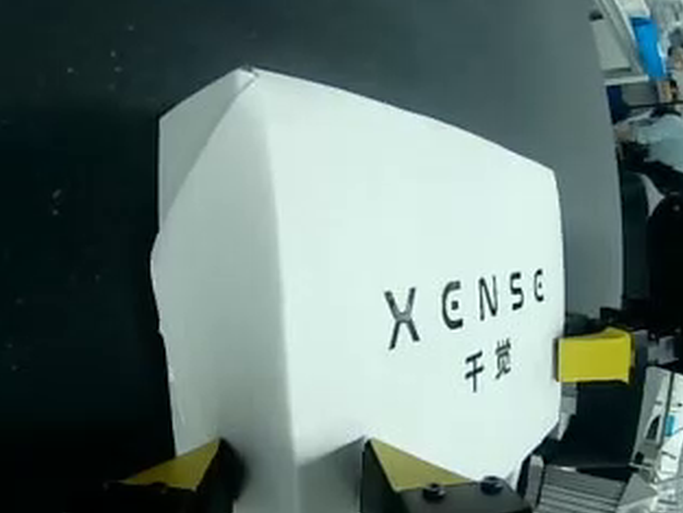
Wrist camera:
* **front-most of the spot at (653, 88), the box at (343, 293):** box at (343, 293)
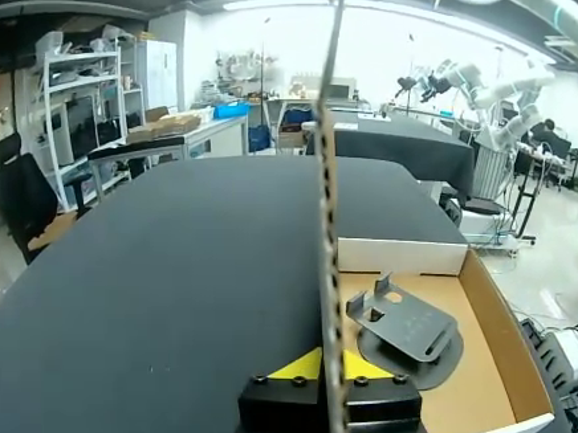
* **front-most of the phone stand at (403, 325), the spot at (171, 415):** spot at (171, 415)
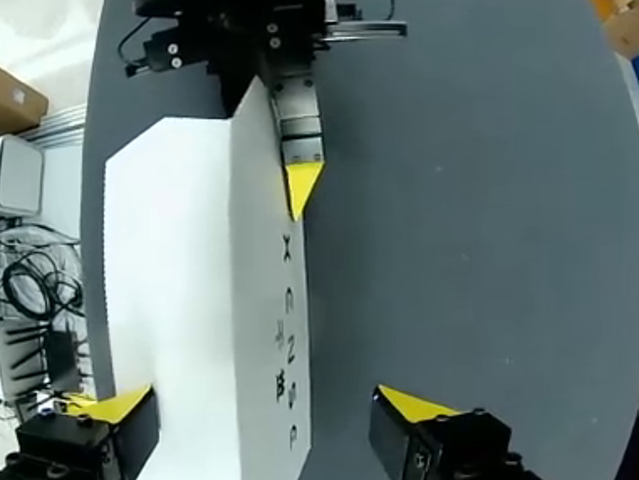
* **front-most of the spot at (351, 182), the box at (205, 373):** box at (205, 373)
